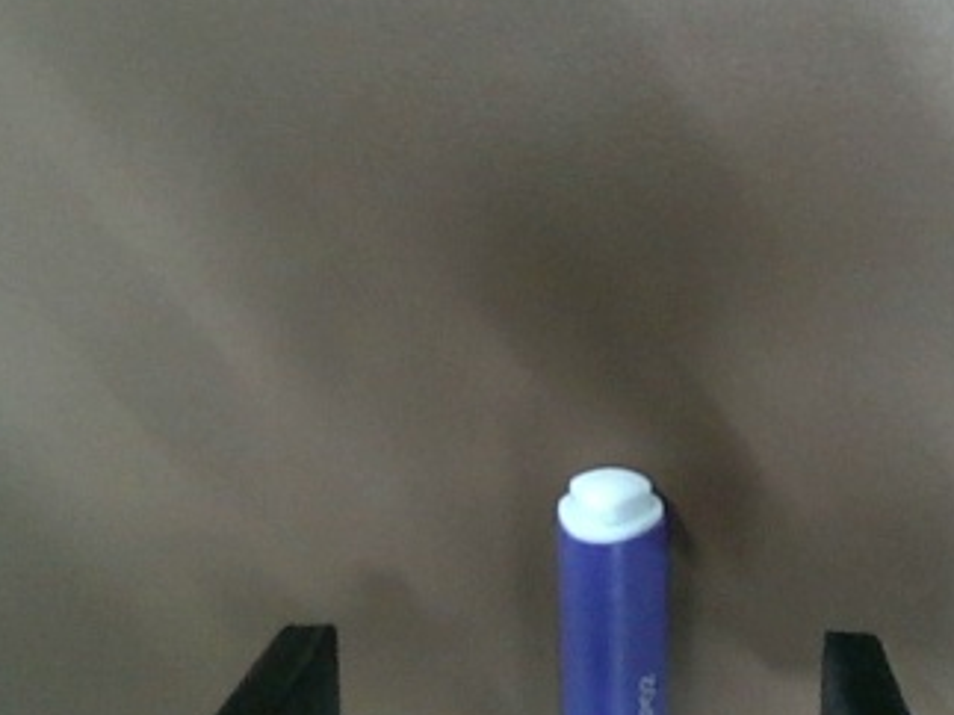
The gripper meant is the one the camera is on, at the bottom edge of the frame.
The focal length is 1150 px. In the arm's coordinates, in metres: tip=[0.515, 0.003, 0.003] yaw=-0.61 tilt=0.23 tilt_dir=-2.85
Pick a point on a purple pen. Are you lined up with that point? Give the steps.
Purple pen: at (612, 518)
Where the gripper would land: (579, 679)
Gap right in the image ~ 0.005 m
Gap up in the image ~ 0.026 m
Image right, in the arm's axes = (cos(yaw), sin(yaw)) = (cos(-0.61), sin(-0.61)) = (0.820, -0.573)
Image up, in the arm's axes = (-sin(yaw), cos(yaw)) = (0.573, 0.820)
Move = gap right * image right + gap up * image up = 0.005 * (0.820, -0.573) + 0.026 * (0.573, 0.820) = (0.019, 0.018) m
Target = tip + move = (0.515, 0.003) + (0.019, 0.018) = (0.534, 0.021) m
Distance to move = sqrt(0.019**2 + 0.018**2) = 0.026 m
Lined up (within 0.02 m)? 0.026 >= 0.02, so no
